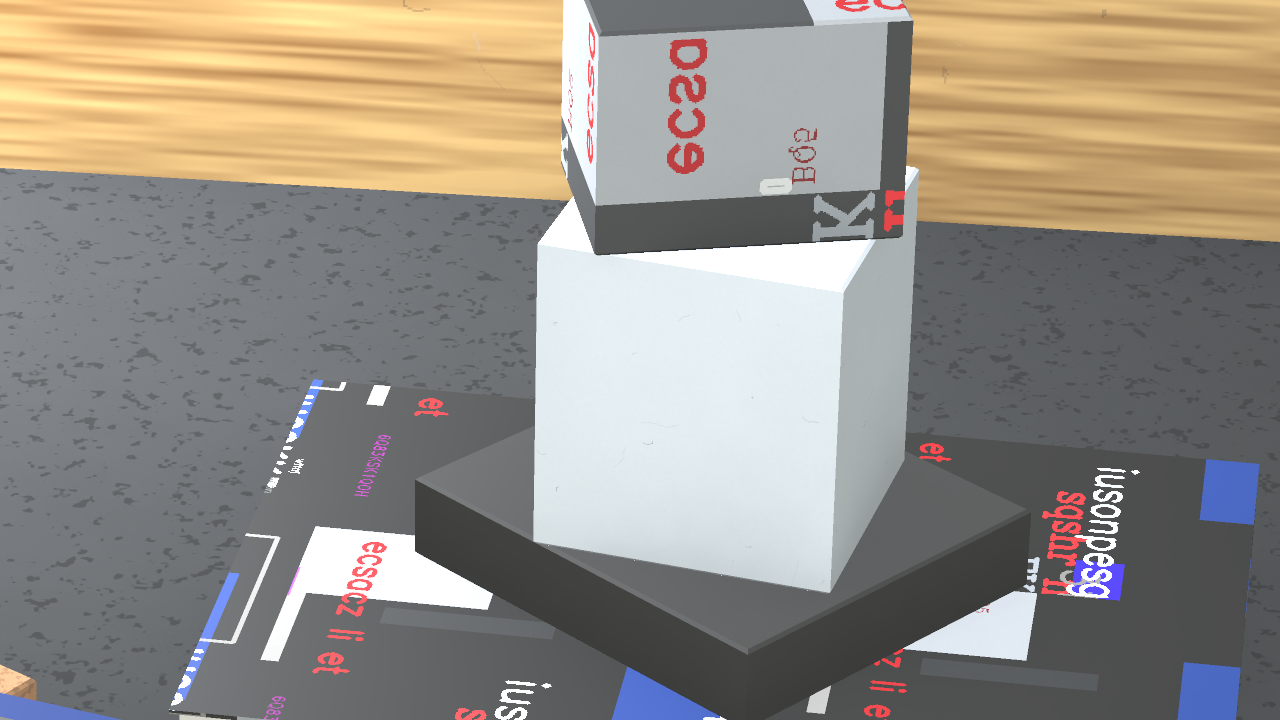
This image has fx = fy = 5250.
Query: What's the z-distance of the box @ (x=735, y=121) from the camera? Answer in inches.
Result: Around 45.2 inches.
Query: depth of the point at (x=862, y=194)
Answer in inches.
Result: Around 45.7 inches.
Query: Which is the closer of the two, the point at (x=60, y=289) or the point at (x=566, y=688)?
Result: The point at (x=566, y=688).
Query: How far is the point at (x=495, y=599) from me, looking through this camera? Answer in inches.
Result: Around 48.0 inches.
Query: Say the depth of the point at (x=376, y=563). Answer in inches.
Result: Around 48.5 inches.
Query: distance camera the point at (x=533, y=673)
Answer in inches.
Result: Around 46.9 inches.
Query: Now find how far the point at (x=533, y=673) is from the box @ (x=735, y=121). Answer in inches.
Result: Around 5.4 inches.
